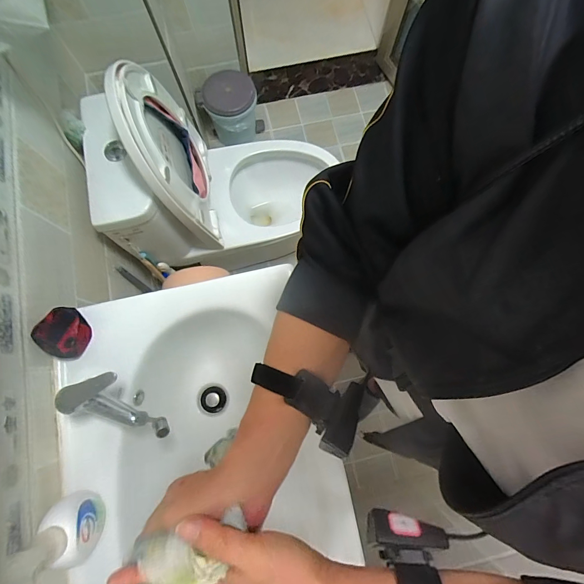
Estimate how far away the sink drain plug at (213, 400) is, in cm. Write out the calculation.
Edges: (213, 385), (213, 414)
Physical size: about 6.5 cm
Size in the image = 414 - 385 = 29 px
Focal length: about 340 px
Distance = focal length * physical size / size in the image = 340 * 6.5 / 29 = 76.2 cm
